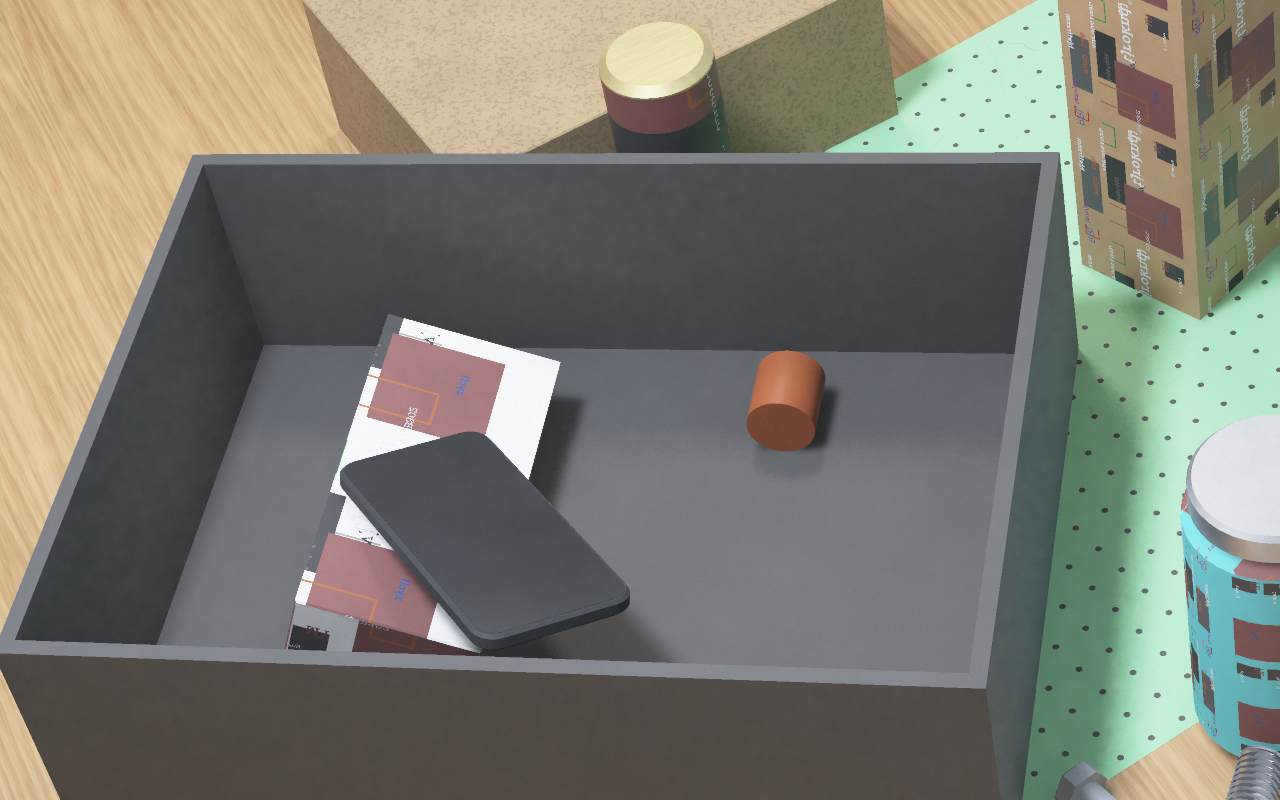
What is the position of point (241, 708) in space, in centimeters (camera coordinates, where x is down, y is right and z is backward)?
(12.3, -16.0, -133.4)

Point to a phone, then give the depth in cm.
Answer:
(484, 540), 139.9 cm

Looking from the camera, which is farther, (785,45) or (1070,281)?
(785,45)

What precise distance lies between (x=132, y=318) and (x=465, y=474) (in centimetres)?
16.4

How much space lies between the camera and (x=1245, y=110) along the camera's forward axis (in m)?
1.476

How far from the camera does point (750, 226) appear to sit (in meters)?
1.499

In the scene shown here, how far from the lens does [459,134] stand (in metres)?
1.570

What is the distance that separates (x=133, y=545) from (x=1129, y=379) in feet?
1.483

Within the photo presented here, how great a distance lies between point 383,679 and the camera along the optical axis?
1303 millimetres

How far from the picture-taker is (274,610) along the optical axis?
4.887ft

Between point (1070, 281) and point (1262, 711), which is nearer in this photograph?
point (1262, 711)

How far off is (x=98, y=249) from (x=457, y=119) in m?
0.226

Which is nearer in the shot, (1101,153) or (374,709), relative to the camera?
(374,709)

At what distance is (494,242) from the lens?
153.6cm

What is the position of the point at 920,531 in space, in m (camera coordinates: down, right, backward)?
(0.058, 0.123, -1.460)

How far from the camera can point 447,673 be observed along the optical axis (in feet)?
4.243

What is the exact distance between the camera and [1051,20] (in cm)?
169.5

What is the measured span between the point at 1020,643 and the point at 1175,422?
0.627 ft
